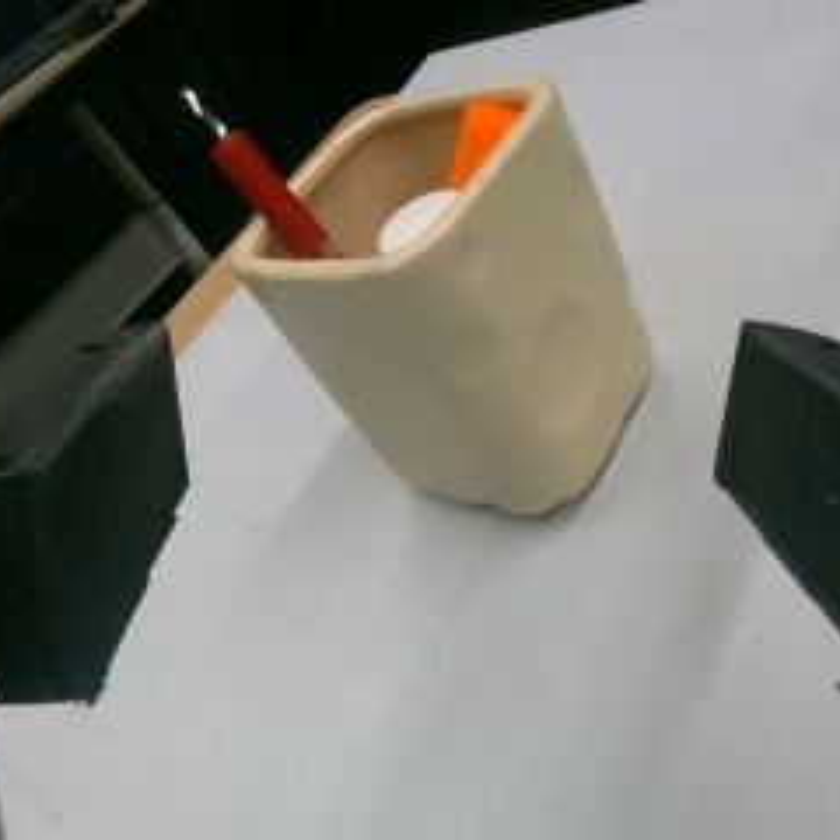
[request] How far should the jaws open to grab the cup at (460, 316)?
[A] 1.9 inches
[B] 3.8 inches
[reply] B
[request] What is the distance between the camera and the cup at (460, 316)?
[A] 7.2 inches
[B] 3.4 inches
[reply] A
